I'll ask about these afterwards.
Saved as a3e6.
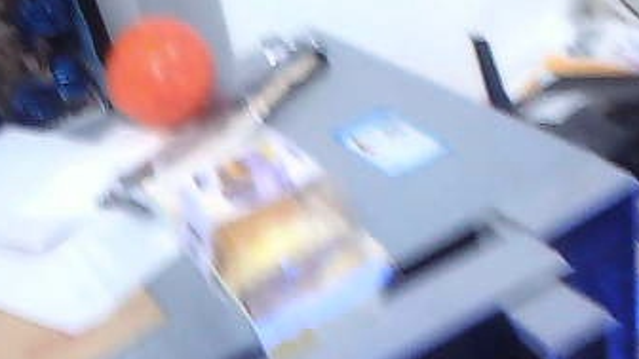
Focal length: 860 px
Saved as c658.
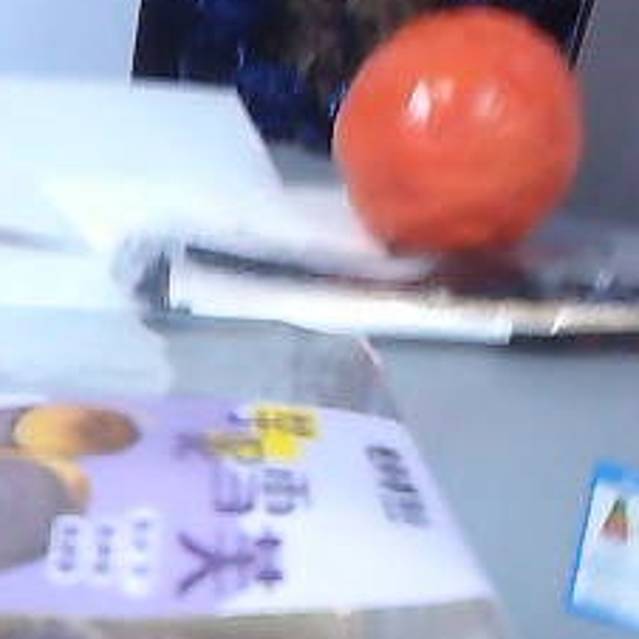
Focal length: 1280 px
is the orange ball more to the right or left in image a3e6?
left
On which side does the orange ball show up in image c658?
right
